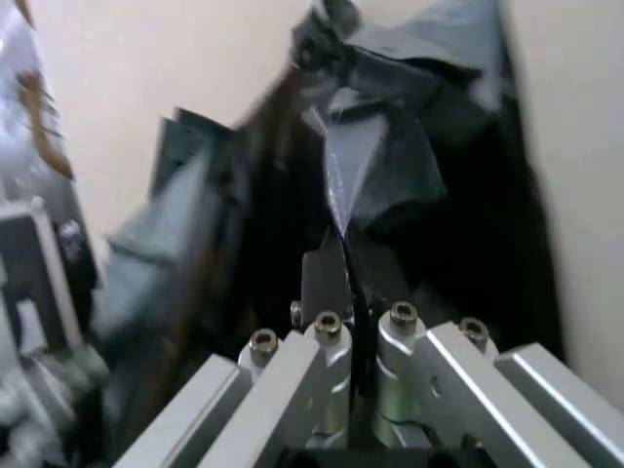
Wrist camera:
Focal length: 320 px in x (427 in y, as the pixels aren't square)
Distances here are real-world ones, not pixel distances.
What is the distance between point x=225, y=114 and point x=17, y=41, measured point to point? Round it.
About 1.34m.
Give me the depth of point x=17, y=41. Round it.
About 1.20m.
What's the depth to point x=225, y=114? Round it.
About 0.42m.
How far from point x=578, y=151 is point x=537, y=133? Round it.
About 0.03m.
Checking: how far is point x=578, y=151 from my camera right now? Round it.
About 0.24m.
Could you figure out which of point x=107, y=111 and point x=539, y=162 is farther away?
Point x=107, y=111.
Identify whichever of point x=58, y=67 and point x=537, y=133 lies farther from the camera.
Point x=58, y=67.
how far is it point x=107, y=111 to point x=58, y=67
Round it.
About 0.17m.
